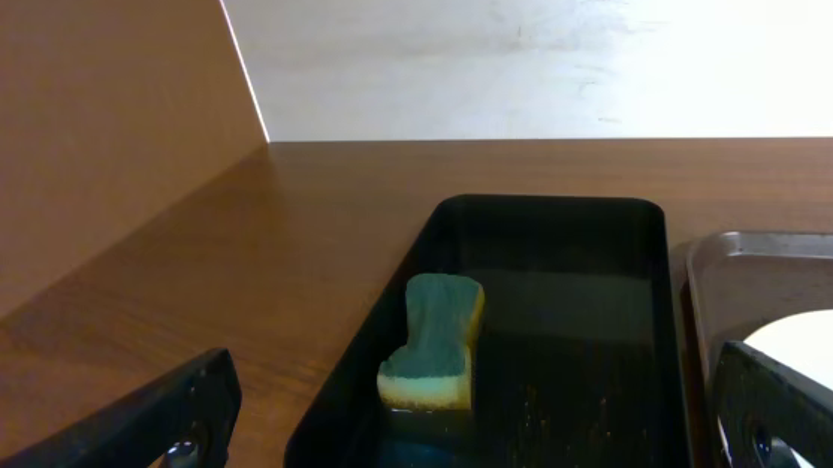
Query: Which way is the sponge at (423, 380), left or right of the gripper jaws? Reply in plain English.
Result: For alignment with the sponge at (423, 380), the direction of travel is left.
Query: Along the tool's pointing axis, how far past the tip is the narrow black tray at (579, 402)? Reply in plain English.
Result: Ignoring sideways offset, the narrow black tray at (579, 402) is ahead of the fingertips along the tool axis by 132 millimetres.
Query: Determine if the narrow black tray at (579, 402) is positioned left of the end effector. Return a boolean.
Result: false
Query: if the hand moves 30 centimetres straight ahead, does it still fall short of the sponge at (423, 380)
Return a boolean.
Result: false
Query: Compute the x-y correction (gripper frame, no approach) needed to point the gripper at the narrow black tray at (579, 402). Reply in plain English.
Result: To line the gripper up with the narrow black tray at (579, 402) in its own frame, it should move 59 millimetres right and 159 millimetres down.
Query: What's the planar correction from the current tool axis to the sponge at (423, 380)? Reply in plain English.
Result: In the end effector's frame, pointing the fingers straight at the sponge at (423, 380) calls for a shift of 31 millimetres left and 141 millimetres down.
